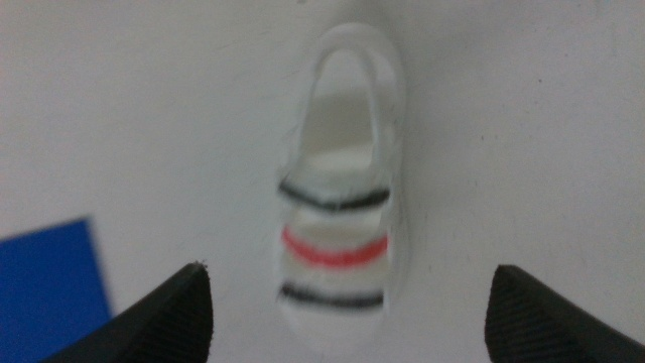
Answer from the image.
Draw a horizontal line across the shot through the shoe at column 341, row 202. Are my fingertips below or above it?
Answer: The fingertips appear below the shoe at column 341, row 202 in the shot.
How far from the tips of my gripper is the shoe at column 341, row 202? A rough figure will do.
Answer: Looks like 6 centimetres.
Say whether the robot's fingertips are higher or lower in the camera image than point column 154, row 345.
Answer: The robot's fingertips are higher in the camera image.
